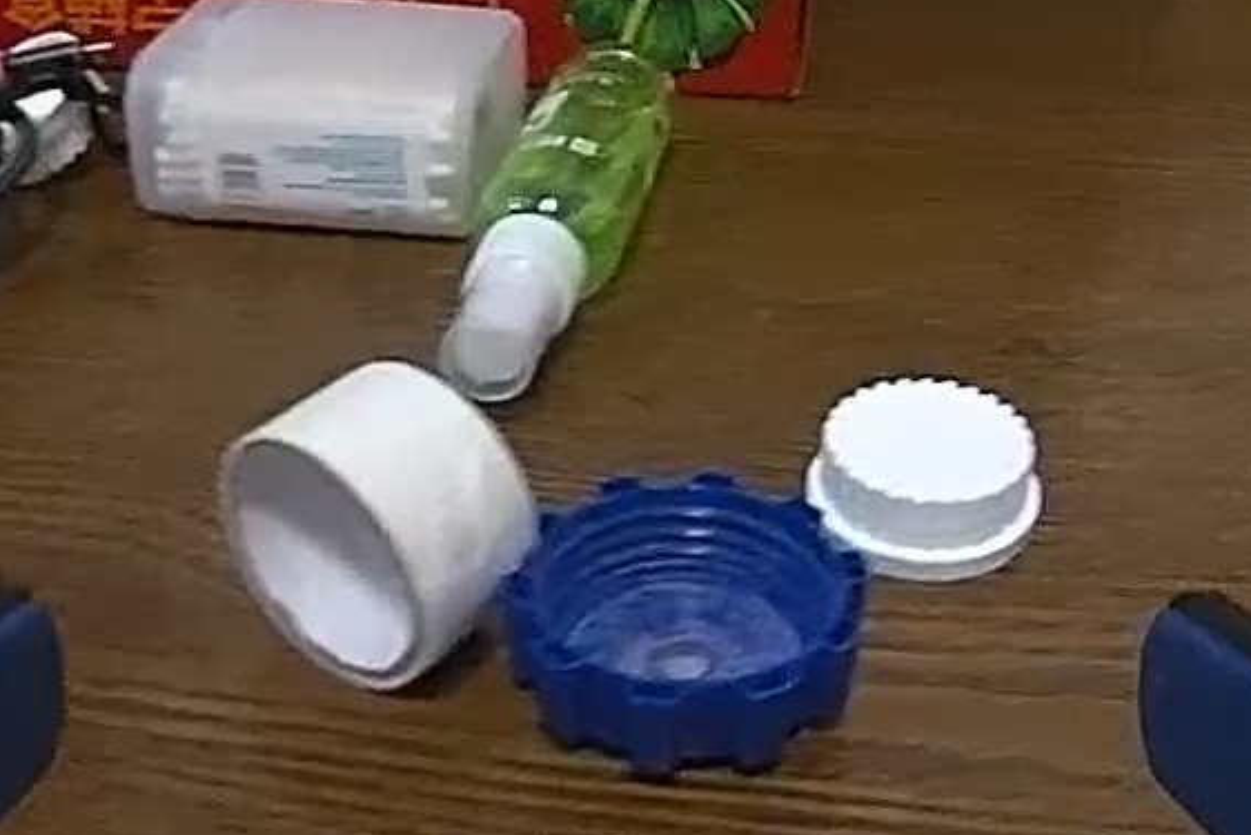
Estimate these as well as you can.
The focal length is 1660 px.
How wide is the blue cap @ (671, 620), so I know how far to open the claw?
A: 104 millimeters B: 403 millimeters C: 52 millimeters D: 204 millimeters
C
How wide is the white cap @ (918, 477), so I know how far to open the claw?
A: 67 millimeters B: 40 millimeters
B
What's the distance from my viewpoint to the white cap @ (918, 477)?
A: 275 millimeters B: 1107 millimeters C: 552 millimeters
A
